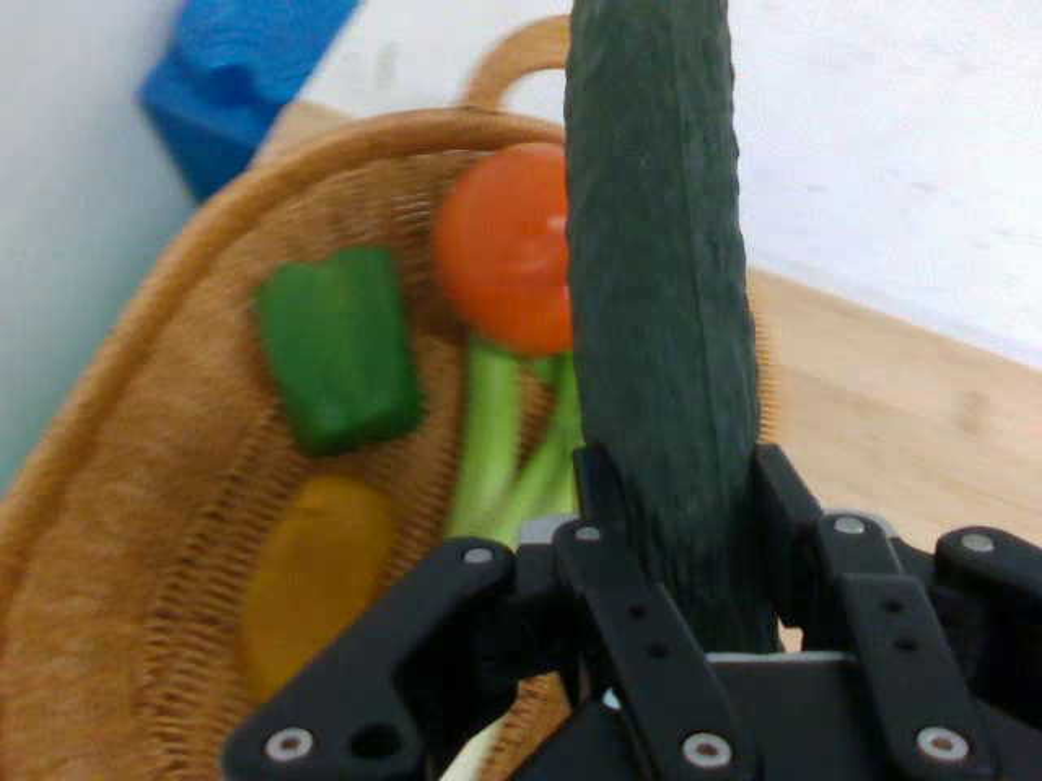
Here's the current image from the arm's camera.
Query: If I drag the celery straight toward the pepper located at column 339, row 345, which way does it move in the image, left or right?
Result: left
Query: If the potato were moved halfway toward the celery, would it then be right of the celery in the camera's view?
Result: no
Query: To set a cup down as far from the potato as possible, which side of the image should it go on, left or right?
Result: right
